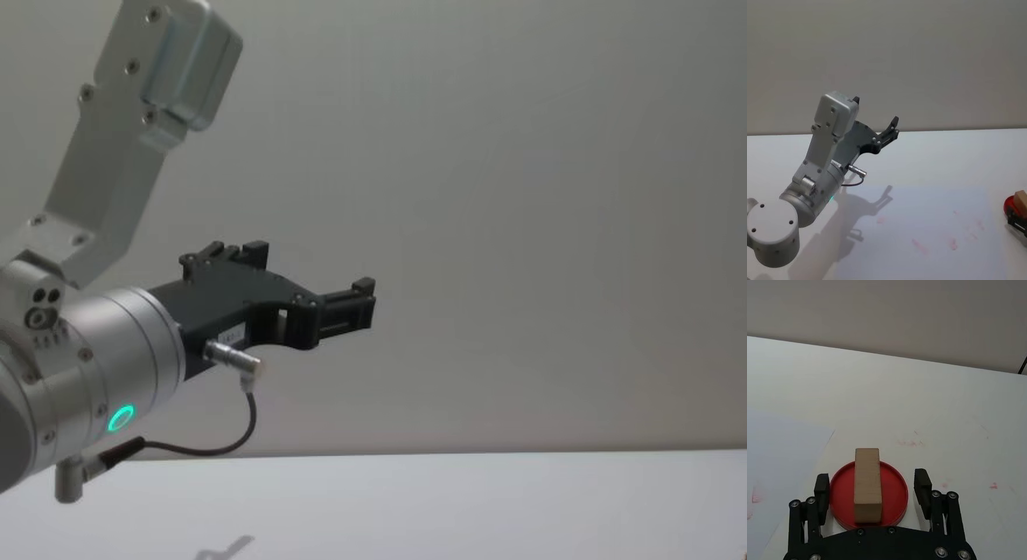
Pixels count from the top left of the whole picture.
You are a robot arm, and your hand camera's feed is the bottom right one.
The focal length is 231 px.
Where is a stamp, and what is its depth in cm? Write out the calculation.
Position in the image: (866, 481)
Opposite edges: (868, 448), (868, 523)
Apparent size = 523 - 448 = 75 px
Physical size ≈ 5.3 cm
Depth = focal length * physical size / apparent size = 231 * 5.3 / 75 = 16.3 cm
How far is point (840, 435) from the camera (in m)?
0.242
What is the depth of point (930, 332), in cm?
33.8
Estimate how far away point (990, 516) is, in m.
0.178
